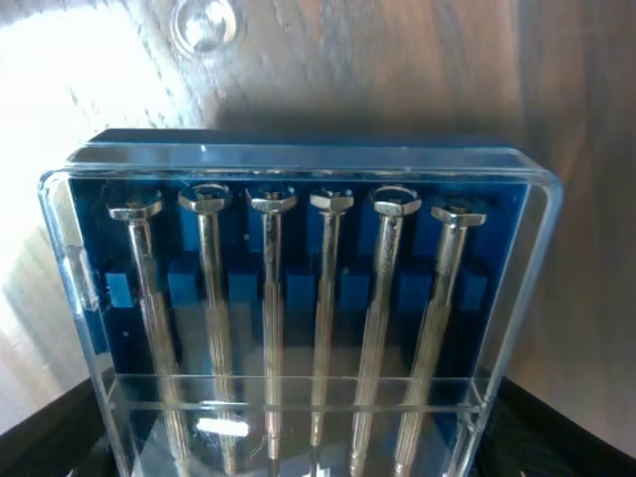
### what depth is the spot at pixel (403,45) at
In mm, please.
85mm.

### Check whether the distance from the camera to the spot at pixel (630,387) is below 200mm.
Yes.

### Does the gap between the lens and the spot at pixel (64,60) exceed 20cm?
No.

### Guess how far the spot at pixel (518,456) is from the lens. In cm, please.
6.8cm.

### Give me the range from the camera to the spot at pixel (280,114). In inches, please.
3.6in.

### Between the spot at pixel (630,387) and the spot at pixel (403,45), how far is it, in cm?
10.2cm.

